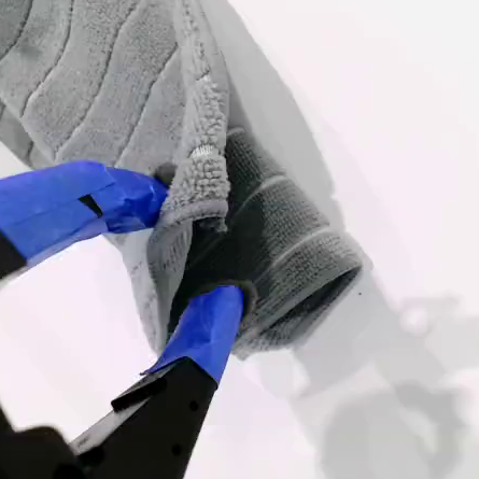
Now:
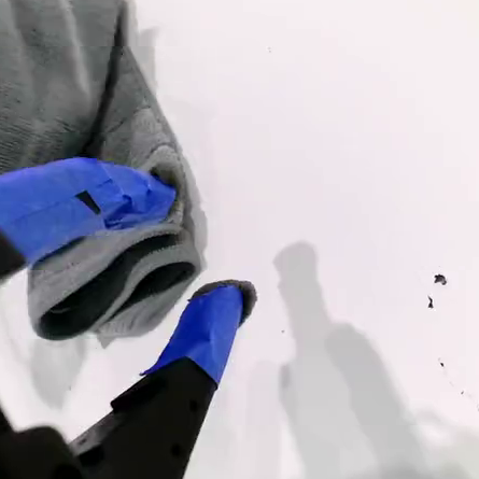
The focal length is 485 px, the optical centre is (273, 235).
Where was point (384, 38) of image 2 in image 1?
out of view
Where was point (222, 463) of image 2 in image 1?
[302, 399]
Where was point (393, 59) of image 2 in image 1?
out of view
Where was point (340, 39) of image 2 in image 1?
out of view
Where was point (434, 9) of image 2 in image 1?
out of view
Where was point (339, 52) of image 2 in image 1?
out of view
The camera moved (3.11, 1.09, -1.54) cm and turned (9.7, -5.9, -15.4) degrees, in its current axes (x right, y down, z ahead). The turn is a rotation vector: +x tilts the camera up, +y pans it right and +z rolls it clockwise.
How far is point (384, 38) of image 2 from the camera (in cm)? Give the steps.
Same point in image 1: out of view, so can't triangulate
Estimated depth ≈ 18.8 cm
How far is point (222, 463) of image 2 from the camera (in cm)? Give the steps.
Same point in image 1: (302, 399)
Lens distortion: small
With the camera's turn undone = (302, 399) rotated by (-9.7, 5.9, 15.4) degrees = (296, 507)
Shift in x = 296 − 222 = 74 px
Pixels from centre = 296 − 273 = 23 px
Depth = (focal length × move right − pixels from centre × move ahead) / shift = (485 × 3.11 − 23 × (-1.54)) / 74 = (1508.35 − (-35.42)) / 74 = 1543.77 / 74 = 20.9 cm
